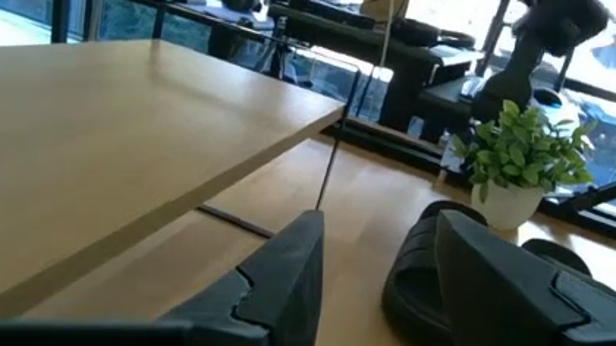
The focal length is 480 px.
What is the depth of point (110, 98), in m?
0.280
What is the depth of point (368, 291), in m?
0.428
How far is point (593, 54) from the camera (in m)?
2.912
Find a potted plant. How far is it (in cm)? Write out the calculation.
Pixel: (521, 153)
Opposite edges: (472, 188), (571, 126)
Apparent span = √((571 - 472)² + (188 - 126)²) = 117 px
Real span ≈ 14.8 cm
Depth = focal length × real span / apparent span = 480 × 14.8 / 117 = 60.7 cm
